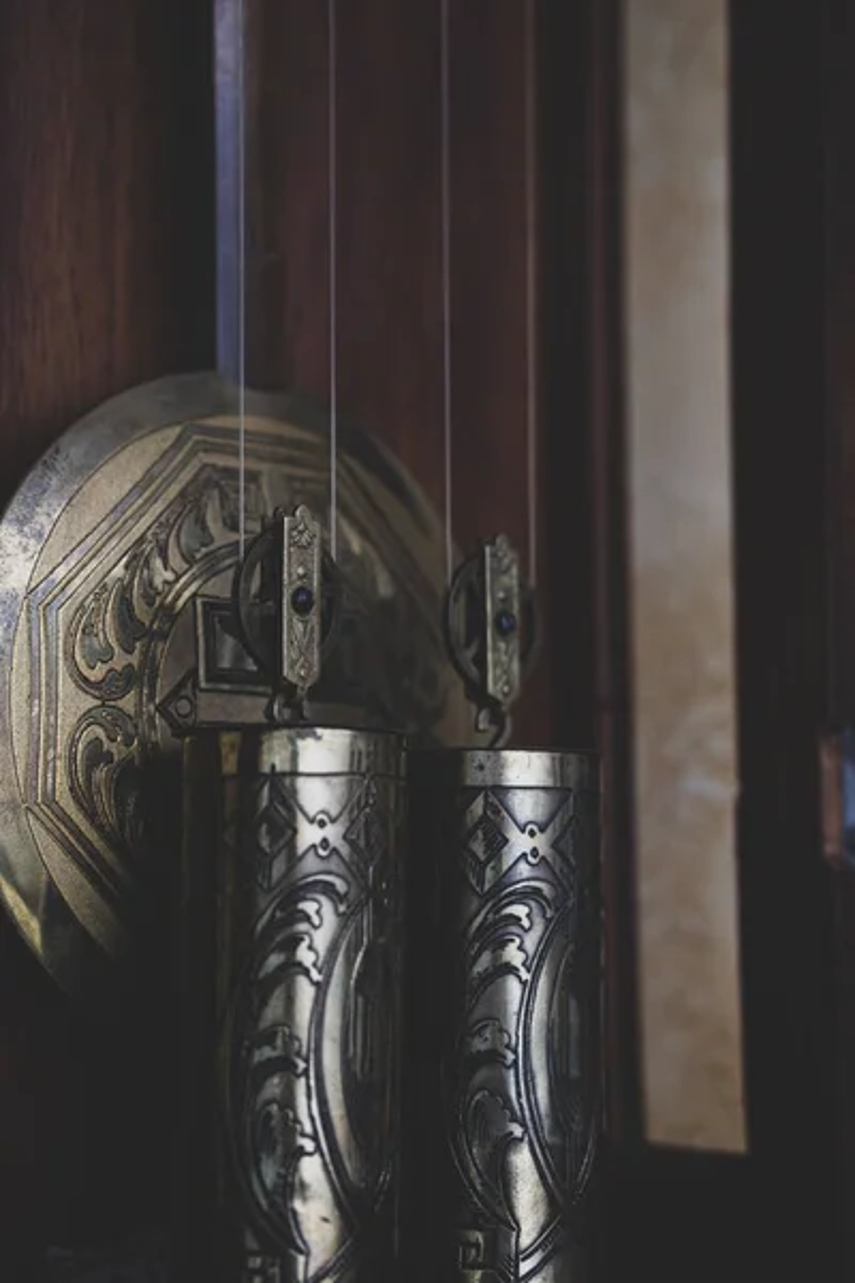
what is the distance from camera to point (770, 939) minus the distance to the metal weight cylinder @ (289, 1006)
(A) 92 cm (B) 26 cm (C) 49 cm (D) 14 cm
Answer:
B
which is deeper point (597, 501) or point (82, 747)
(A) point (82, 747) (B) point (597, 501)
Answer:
B
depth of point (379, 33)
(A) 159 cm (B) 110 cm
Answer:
B
